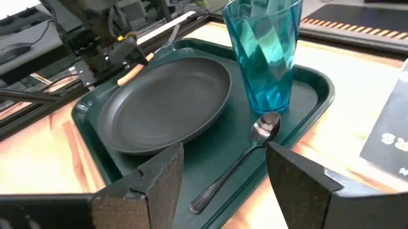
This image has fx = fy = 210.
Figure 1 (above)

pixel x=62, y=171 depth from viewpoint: 37.2 cm
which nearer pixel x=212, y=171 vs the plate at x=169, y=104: pixel x=212, y=171
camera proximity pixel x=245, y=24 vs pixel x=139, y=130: pixel x=245, y=24
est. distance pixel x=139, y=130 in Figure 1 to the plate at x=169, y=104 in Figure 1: 7.6 cm
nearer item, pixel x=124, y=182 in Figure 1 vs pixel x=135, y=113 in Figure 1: pixel x=124, y=182 in Figure 1
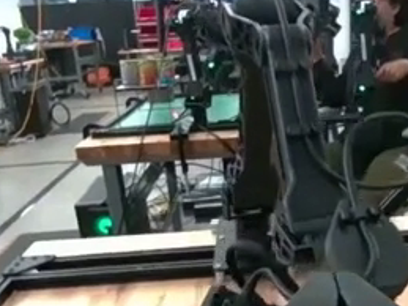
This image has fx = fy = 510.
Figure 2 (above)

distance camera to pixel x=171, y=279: 76.2 cm
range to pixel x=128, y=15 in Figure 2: 530.1 cm
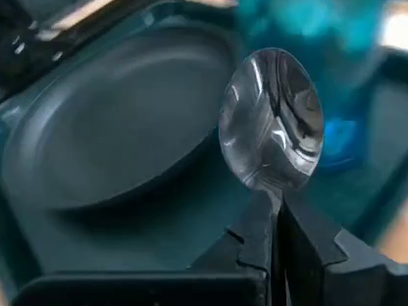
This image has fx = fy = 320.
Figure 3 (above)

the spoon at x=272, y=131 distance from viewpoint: 11.3 cm
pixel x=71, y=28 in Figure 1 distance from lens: 46.8 cm
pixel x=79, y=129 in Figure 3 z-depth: 37.9 cm
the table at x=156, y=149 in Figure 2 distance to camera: 175.9 cm
